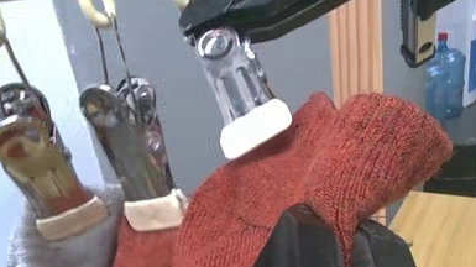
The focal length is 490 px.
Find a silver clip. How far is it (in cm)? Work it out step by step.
Pixel: (241, 97)
Edge pixels: (201, 35), (262, 143)
Size in the image = sqrt((262 - 201)^2 + (143 - 35)^2) = 124 px
True size: about 3.8 cm
Distance from the camera = focal length * true size / size in the image = 490 * 3.8 / 124 = 15.0 cm
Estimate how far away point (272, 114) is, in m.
0.140
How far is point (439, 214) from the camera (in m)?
0.517
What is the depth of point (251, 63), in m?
0.143
